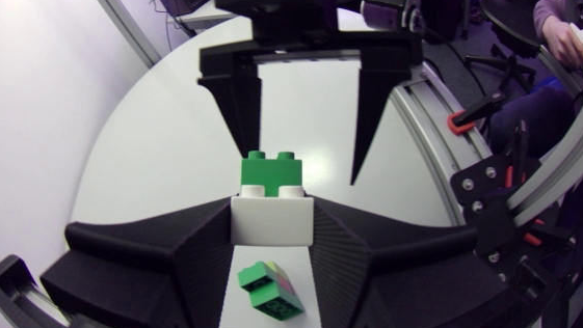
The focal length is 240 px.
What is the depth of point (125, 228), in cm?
4.7
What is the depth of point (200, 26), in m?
1.179
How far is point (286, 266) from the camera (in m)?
0.262
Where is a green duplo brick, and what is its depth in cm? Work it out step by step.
Pixel: (270, 172)
Edges: (241, 173), (300, 173)
Size in pixels = 300 - 241 = 59 px
Real size: about 3.1 cm
Distance from the camera = focal length * real size / size in pixels = 240 * 3.1 / 59 = 12.6 cm
